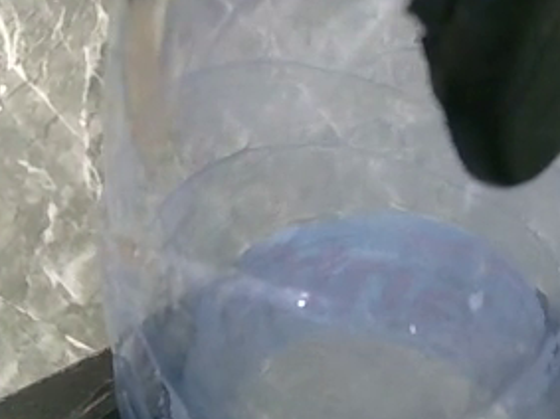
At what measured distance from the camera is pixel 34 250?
0.33 meters

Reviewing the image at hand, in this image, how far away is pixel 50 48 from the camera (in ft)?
1.25

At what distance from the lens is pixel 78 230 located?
0.34 m

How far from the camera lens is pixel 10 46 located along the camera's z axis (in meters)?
0.38

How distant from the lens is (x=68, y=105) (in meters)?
0.37

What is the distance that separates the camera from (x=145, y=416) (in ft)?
0.32

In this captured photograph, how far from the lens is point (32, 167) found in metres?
0.35

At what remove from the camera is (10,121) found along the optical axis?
14.16 inches
